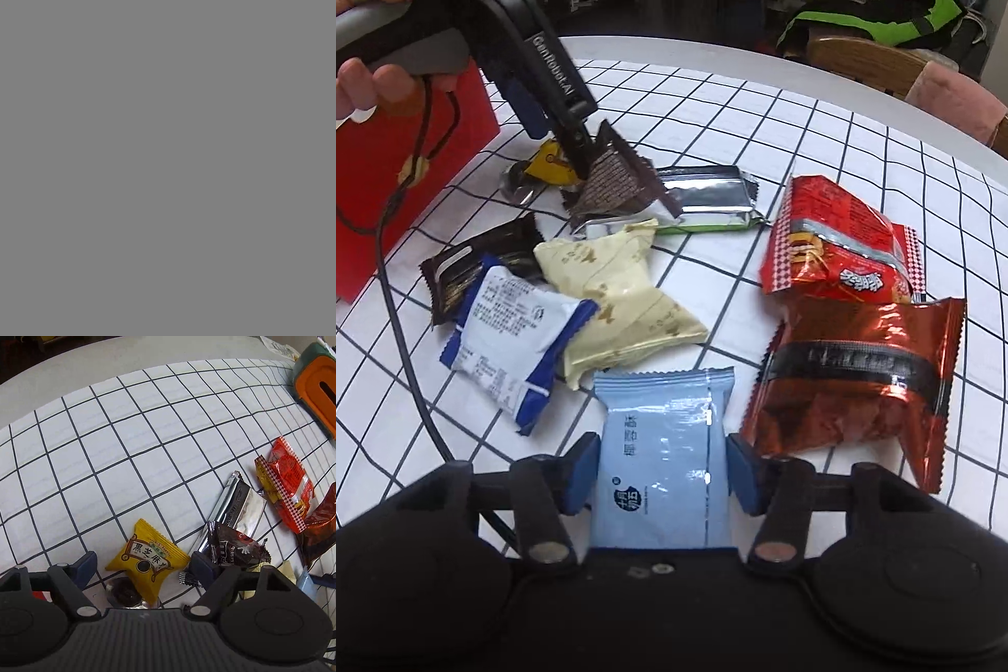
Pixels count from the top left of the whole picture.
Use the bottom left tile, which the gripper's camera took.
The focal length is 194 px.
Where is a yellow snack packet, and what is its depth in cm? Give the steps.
Position in the image: (147, 559)
Edge pixels: (132, 581), (166, 538)
Span in pixels = sqrt((166 - 132)^2 + (581 - 538)^2) = 55 px
Real span: about 4.7 cm
Depth = focal length * real span / span in pixels = 194 * 4.7 / 55 = 16.6 cm
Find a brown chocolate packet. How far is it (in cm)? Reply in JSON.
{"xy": [236, 548], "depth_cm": 14.2}
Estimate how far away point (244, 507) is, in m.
0.169
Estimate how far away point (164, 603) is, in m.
0.167
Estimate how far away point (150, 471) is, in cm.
18.9
